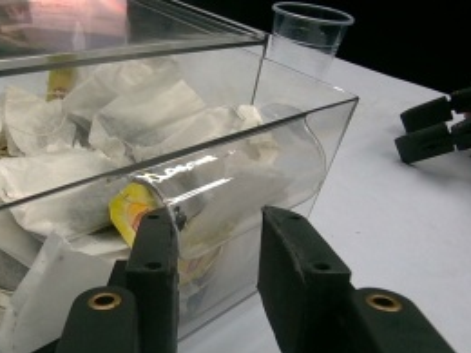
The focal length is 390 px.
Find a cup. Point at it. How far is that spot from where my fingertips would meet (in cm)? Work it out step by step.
Where the fingertips would meet: at (214, 243), depth ≈ 11.4 cm
Cup: at (310, 26), depth ≈ 32.7 cm
Ahead = object depth − fingertip depth = 32.7 − 11.4 = 21.3 cm
Right of the fingertips ≈ 9.9 cm
Down from the fingertips ≈ -16.8 cm
Distance = √(ahead² + right² + down²) = √(21.3² + 9.9² + (-16.8)²) = 28.9 cm
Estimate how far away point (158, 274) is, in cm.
7.3
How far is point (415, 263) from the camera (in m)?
0.24
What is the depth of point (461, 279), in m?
0.23
